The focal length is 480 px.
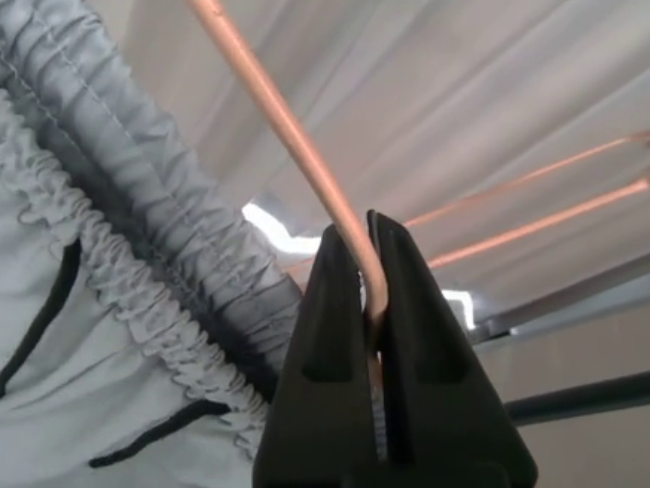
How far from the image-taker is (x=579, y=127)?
96.9cm

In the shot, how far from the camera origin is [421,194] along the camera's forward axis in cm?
115.0

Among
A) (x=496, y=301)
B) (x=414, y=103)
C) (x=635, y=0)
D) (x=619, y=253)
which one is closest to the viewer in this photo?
(x=635, y=0)

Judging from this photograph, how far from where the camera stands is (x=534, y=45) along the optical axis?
80.9 cm

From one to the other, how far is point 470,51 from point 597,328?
2.658 ft

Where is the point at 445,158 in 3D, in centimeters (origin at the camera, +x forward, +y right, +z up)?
(104.2, 25.8, 18.5)

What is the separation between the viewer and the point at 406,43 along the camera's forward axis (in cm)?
81.5

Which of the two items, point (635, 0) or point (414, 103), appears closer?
point (635, 0)

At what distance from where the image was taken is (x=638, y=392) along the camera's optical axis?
317 mm

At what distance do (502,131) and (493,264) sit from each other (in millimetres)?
591

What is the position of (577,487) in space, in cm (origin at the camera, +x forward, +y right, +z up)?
(113.3, 59.8, -57.7)

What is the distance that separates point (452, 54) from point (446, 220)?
0.491 meters

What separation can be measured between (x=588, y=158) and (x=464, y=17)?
0.473 m

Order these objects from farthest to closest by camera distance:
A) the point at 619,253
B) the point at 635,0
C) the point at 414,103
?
1. the point at 619,253
2. the point at 414,103
3. the point at 635,0

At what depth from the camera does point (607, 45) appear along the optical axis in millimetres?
802

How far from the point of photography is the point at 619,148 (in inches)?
40.03

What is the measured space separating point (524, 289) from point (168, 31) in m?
1.256

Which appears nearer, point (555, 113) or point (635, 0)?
point (635, 0)

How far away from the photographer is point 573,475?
114.9 centimetres

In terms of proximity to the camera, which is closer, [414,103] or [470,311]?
[414,103]

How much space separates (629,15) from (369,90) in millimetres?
431

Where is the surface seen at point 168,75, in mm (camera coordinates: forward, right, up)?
(884, -291, 313)

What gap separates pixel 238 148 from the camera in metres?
1.020
